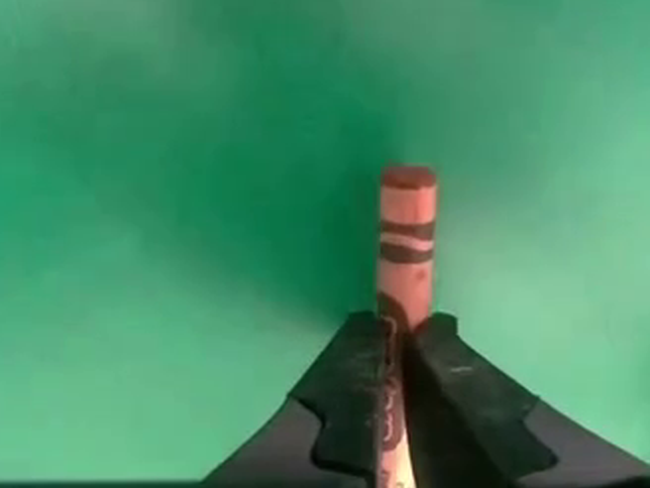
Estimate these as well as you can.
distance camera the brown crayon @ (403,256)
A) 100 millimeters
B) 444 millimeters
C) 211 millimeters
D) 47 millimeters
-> A) 100 millimeters
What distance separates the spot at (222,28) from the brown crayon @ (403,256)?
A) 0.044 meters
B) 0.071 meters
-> A) 0.044 meters
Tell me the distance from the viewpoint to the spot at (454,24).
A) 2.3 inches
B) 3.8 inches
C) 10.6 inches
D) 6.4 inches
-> B) 3.8 inches
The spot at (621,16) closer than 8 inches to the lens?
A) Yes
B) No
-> A) Yes
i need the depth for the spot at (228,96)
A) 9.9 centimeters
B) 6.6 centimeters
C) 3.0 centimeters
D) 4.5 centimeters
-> A) 9.9 centimeters
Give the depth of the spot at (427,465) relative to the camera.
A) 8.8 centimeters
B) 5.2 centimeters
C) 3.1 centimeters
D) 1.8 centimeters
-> A) 8.8 centimeters
